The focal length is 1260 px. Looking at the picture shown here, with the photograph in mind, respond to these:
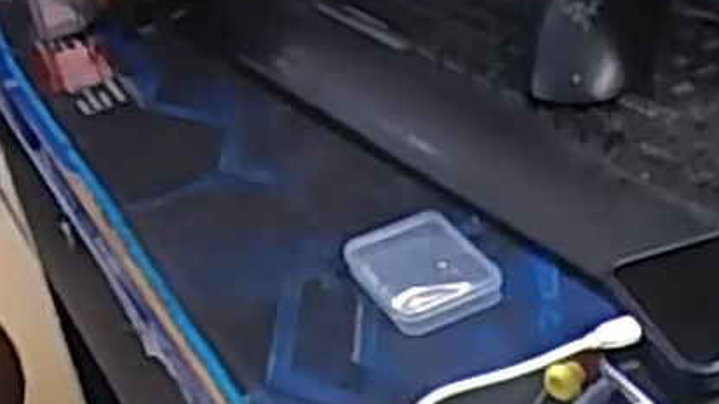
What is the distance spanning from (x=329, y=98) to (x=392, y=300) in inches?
10.37

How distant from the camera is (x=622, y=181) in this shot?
0.632m

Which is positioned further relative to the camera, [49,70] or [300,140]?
[49,70]

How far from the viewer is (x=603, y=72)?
682mm

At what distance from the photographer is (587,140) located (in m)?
0.646

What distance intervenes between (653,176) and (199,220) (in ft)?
0.801

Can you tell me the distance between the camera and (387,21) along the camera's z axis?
0.806 m

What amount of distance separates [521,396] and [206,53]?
441 millimetres

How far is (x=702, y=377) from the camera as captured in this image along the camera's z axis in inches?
17.77

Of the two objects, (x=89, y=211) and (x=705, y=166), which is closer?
(x=705, y=166)

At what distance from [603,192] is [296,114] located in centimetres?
20.6

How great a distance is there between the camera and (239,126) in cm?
75.4

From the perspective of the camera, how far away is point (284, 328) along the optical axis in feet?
1.955

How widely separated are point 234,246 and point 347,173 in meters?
0.078

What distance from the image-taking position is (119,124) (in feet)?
2.656

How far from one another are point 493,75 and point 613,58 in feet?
0.241

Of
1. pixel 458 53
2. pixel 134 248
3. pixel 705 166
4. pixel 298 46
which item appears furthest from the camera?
pixel 298 46

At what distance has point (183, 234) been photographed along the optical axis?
0.683m

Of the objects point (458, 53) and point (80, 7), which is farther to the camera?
point (80, 7)

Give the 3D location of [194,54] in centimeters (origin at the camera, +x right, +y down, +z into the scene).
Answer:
(-11.4, -10.1, 89.2)

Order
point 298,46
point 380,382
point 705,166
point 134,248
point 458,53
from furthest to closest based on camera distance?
point 298,46
point 458,53
point 134,248
point 705,166
point 380,382

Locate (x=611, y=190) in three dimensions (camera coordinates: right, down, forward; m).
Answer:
(0.129, -0.006, 0.640)

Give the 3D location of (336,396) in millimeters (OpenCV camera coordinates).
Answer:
(-10, 86, 557)
